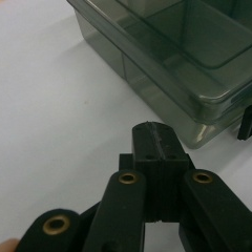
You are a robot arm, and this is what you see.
Estimate depth: the box at x=203, y=58. (in centimeters) Tell me briefly.
The box at x=203, y=58 lies at roughly 9.8 centimetres from the camera.

What's the distance to the point at x=62, y=141 from the camera position? (in centimeters) Tell me briefly.
The distance from the camera to the point at x=62, y=141 is 13.3 centimetres.

How far from the box at x=203, y=58 is the point at x=62, y=141? (in centimeters) Tell me briefly.
The estimated distance from the box at x=203, y=58 to the point at x=62, y=141 is 8.8 centimetres.

please estimate depth for the point at x=195, y=67
(in centimeters) Tell me briefly.
Measured from the camera, the point at x=195, y=67 is 9.5 centimetres away.

